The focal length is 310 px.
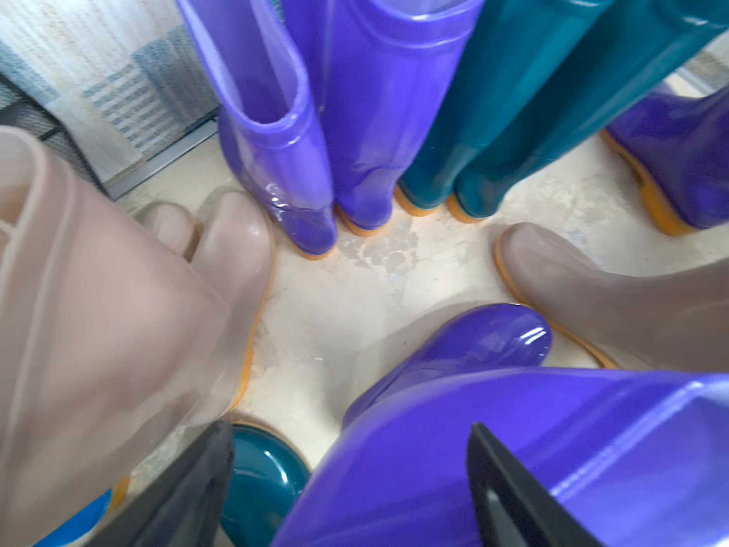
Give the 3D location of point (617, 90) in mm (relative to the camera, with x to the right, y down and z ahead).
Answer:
(151, -103, 188)

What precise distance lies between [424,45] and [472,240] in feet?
0.94

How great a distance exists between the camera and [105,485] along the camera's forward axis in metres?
0.15

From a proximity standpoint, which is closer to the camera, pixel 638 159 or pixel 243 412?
pixel 243 412

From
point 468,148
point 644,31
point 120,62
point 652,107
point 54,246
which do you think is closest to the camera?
point 54,246

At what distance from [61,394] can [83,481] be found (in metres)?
0.05

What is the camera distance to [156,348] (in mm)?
178

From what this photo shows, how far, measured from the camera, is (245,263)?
0.34 meters

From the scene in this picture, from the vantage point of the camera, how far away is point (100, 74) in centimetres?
32.0

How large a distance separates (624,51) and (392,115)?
0.429ft

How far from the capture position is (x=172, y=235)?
0.34 m

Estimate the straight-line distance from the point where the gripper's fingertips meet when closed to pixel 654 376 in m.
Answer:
0.10

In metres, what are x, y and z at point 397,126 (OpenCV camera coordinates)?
(0.020, -0.087, 0.191)

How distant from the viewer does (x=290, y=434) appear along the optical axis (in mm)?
334

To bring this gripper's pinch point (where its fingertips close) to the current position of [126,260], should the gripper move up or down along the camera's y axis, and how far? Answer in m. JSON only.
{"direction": "up", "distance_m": 0.054}

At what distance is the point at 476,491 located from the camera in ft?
0.30

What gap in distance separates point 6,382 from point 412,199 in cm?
34.9

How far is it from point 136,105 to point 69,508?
0.41m

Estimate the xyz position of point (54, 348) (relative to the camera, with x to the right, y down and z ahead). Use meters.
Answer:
(-0.121, 0.027, 0.114)

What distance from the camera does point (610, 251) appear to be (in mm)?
397

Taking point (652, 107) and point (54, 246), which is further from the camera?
point (652, 107)

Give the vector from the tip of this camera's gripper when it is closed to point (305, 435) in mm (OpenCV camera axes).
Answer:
(-60, 116, 238)

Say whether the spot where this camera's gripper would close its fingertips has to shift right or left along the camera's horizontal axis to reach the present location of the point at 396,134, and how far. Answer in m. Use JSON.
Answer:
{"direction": "right", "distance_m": 0.024}

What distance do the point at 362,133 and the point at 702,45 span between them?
0.591 ft

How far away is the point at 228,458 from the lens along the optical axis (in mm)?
94

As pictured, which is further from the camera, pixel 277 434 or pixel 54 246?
pixel 277 434

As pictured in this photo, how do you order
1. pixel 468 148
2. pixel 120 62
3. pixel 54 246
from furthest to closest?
pixel 120 62 → pixel 468 148 → pixel 54 246
